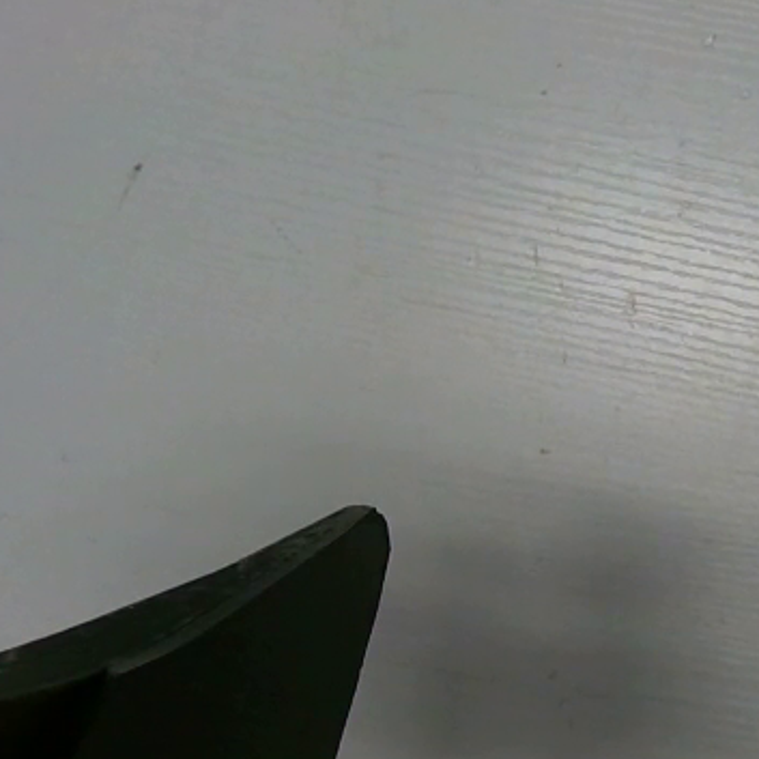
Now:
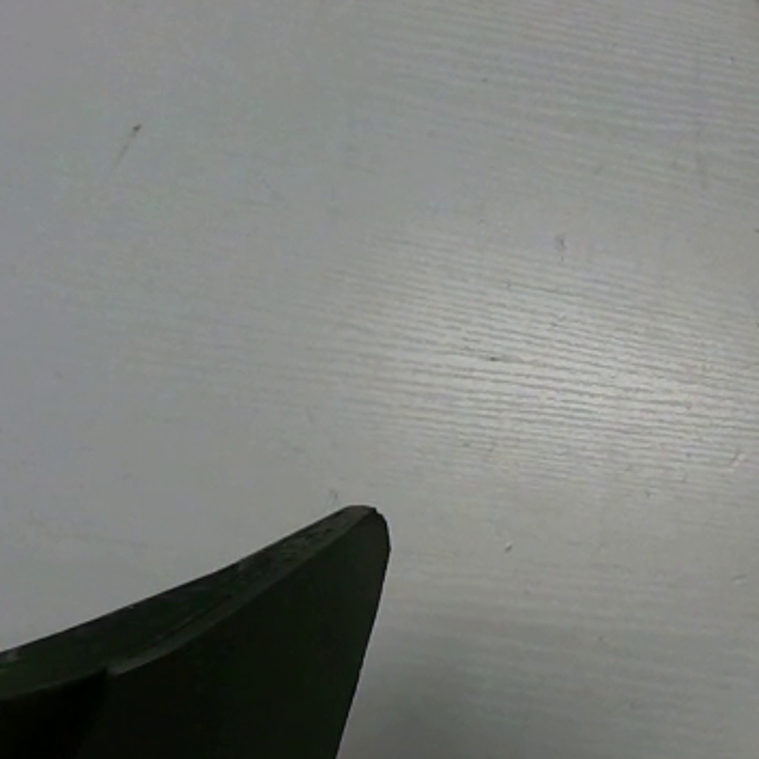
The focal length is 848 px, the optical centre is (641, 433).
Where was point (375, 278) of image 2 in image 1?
[406, 350]
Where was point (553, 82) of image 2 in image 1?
[632, 93]
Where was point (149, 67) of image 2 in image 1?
[150, 90]
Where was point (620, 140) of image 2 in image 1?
[714, 170]
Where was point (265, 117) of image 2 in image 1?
[281, 149]
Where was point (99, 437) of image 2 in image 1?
[108, 529]
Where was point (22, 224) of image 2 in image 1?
[20, 284]
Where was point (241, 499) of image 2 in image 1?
hidden
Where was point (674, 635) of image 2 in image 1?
out of view
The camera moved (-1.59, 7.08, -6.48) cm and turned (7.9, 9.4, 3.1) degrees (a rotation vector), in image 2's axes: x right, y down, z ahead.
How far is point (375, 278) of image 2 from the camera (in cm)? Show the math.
Match in image 1: (406, 350)
Lens distortion: small
Corrected for the turn = (406, 350) rotated by (-7.9, -9.4, -3.1) degrees = (247, 483)
Parallax in y = 483 - 278 = 205 px
Pixels from centre = 483 - 433 = 50 px
Depth = (focal length * move down - pixels from centre * move ahead) / parallax = (848 * 7.08 - 50 * (-6.48)) / 205 = (6003.84 - (-324)) / 205 = 6327.84 / 205 = 30.9 cm
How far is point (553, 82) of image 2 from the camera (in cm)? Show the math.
Match in image 1: (632, 93)
Lens distortion: small
Corrected for the turn = (632, 93) rotated by (-7.9, -9.4, -3.1) degrees = (480, 223)
Parallax in y = 223 - 82 = 141 px
Pixels from centre = 223 - 433 = -210 px
Depth = (focal length * move down - pixels from centre * move ahead) / parallax = (848 * 7.08 - (-210) * (-6.48)) / 141 = (6003.84 - 1360.8) / 141 = 4643.04 / 141 = 32.9 cm
